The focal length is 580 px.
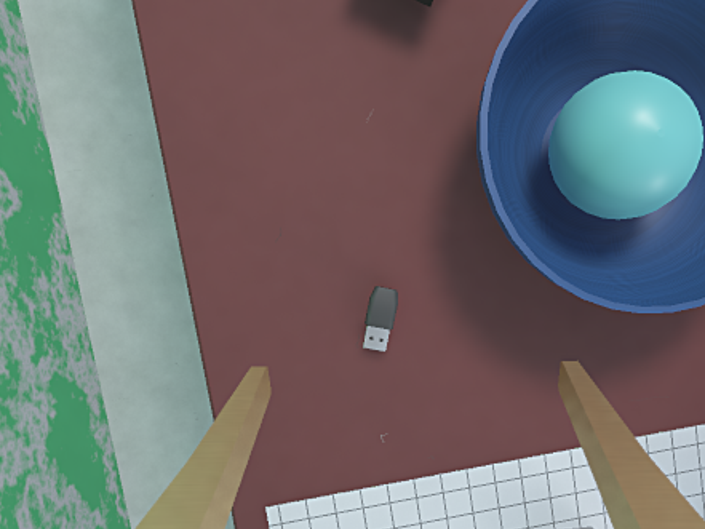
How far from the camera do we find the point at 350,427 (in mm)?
306

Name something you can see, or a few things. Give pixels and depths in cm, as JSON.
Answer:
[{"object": "ball", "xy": [625, 144], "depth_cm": 23.6}, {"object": "plug", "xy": [379, 317], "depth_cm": 29.7}]

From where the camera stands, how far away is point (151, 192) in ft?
3.248

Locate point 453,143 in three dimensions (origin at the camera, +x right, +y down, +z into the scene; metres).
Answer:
(0.053, -0.063, 0.304)

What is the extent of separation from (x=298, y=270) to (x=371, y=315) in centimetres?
4.5

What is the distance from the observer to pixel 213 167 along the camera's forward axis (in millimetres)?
302

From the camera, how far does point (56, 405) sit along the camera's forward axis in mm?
849

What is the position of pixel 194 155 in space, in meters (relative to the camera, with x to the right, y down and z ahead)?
(-0.079, -0.054, 0.302)

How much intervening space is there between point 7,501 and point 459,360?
64.9 cm

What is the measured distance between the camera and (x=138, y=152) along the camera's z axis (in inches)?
38.91

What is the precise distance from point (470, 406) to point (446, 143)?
0.465ft

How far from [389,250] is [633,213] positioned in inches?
4.71

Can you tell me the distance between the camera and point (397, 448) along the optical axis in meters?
0.307

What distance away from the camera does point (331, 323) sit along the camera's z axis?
0.305 metres

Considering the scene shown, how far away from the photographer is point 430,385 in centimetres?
30.6
